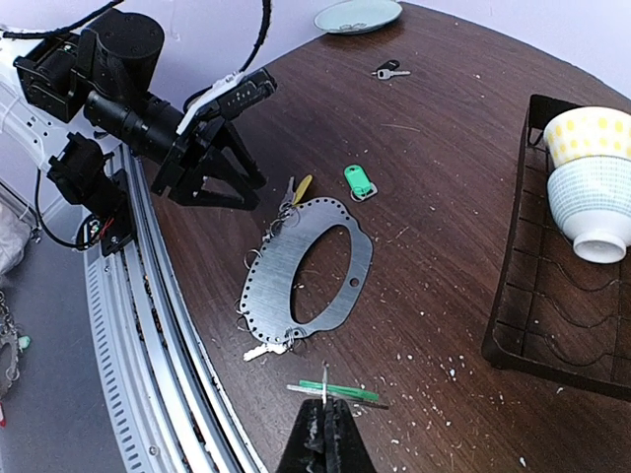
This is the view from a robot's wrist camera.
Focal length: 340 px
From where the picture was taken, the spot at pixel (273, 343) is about 31.0 centimeters away.
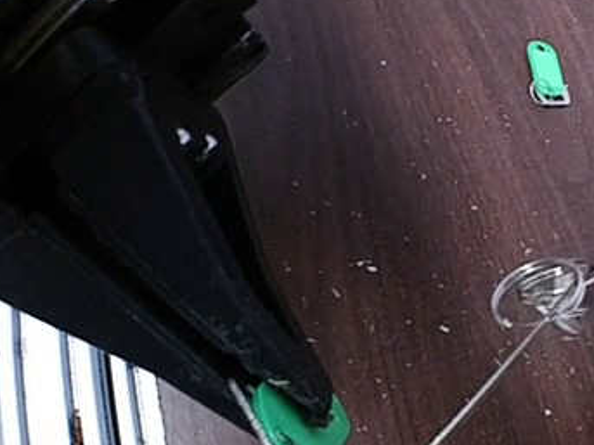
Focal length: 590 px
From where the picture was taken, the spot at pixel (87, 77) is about 9.1 centimeters away.
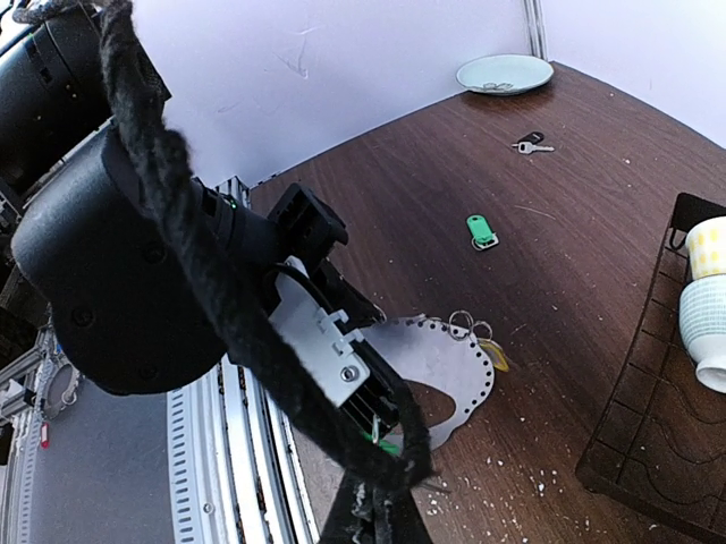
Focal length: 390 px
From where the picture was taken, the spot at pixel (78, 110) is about 10.9 centimeters away.
